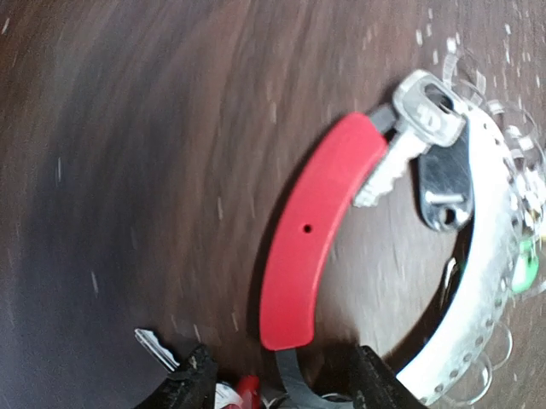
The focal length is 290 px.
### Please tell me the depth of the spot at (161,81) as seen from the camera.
0.086 m

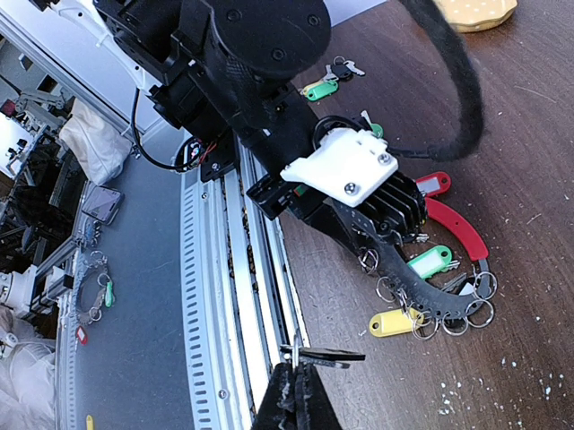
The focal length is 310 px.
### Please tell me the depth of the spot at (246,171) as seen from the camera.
0.419 m

